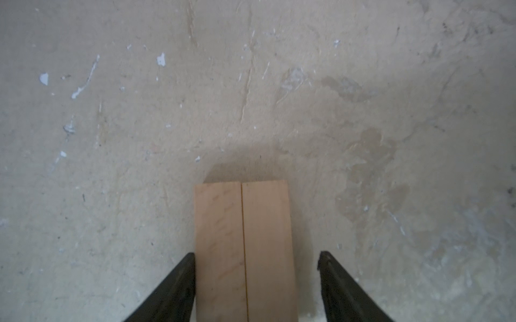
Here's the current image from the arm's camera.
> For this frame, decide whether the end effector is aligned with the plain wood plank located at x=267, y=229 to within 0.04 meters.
Yes.
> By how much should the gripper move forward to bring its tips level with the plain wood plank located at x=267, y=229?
0.6 centimeters.
